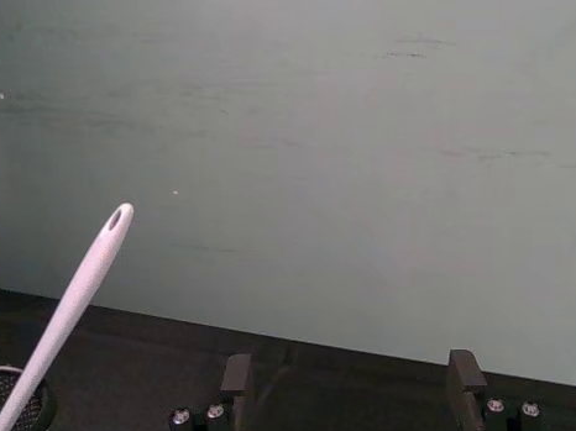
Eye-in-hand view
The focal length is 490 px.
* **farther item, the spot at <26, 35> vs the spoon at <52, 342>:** The spot at <26, 35>.
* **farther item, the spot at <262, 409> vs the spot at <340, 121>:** The spot at <340, 121>.
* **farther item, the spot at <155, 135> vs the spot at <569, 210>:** The spot at <155, 135>.
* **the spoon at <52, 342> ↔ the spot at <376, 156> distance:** 53.1 cm.
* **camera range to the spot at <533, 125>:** 61.7 cm.
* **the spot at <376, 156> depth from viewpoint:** 68.7 cm.
